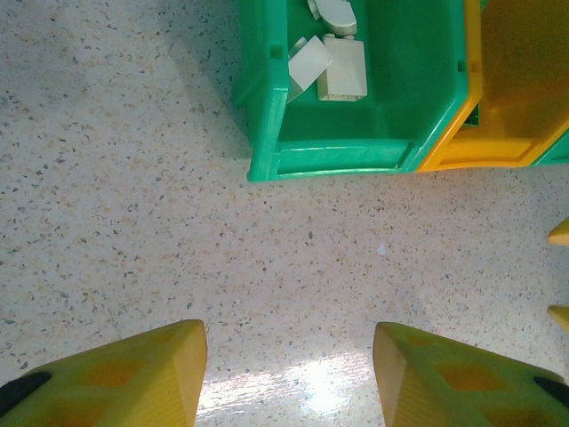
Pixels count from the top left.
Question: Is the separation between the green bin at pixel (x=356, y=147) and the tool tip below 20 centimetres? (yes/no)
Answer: Yes.

